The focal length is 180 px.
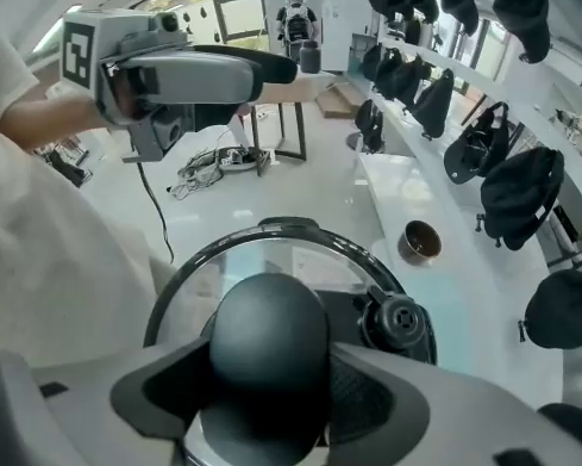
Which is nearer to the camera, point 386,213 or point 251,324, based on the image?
point 251,324

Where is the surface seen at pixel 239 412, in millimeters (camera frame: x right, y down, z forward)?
(-26, 100, 68)

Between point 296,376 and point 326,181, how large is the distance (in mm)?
1548

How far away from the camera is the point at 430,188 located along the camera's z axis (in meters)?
1.23

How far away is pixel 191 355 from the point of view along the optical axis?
0.07m

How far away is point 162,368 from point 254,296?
60mm

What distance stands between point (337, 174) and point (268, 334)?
163.6 centimetres

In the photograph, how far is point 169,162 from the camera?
5.902ft

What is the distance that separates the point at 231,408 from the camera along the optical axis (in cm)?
7.0

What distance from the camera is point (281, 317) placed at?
9.2cm

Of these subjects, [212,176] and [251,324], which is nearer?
[251,324]

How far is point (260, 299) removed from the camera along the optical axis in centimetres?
9.6

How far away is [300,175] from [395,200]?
785 mm

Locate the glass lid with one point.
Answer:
(246,256)

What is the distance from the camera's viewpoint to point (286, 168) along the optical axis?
159.9 cm

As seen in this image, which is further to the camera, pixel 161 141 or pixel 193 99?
pixel 161 141

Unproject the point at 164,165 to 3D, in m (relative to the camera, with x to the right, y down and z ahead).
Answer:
(-1.456, -0.848, 1.785)

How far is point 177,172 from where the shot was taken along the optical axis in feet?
5.00
